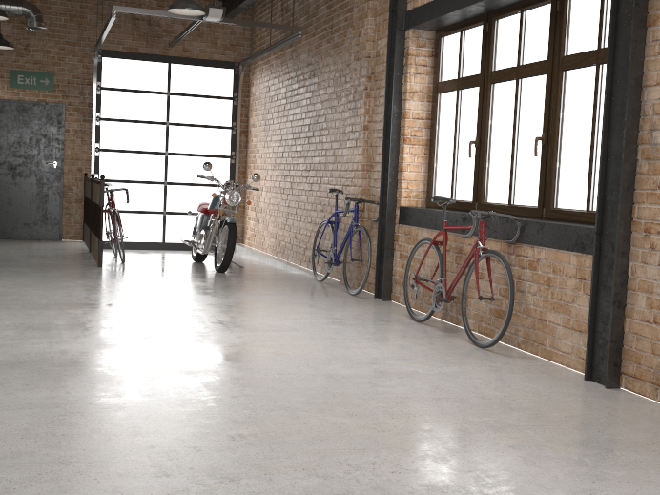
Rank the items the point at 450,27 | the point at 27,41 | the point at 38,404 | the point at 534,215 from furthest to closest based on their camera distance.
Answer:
the point at 27,41
the point at 450,27
the point at 534,215
the point at 38,404

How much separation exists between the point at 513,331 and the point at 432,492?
121 inches

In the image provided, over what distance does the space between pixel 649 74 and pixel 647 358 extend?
5.20 feet

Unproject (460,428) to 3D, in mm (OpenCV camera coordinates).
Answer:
(608, 846, 3939)

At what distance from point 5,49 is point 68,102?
58.8 inches

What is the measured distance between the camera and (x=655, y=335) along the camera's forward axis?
15.2 ft

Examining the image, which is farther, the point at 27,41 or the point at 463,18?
the point at 27,41

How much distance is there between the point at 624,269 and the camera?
484cm

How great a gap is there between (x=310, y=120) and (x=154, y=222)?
4.09m

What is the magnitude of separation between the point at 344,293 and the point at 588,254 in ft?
12.0

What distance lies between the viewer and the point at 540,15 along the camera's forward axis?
6253 millimetres

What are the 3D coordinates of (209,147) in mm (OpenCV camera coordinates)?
(-1961, -1630, 13766)

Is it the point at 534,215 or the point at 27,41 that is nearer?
the point at 534,215

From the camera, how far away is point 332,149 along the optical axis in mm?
9855

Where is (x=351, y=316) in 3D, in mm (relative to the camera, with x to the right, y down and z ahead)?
(181, 576, 7087)

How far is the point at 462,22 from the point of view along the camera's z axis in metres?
7.38

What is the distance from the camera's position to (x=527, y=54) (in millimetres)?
6406

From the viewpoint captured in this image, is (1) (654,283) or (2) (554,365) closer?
(1) (654,283)

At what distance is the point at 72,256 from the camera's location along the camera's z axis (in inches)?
428

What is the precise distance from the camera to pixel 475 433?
387 centimetres

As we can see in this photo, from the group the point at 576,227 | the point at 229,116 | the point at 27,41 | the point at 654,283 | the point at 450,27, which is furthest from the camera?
the point at 229,116

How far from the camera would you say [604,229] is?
4979 mm

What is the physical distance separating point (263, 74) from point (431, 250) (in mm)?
6513
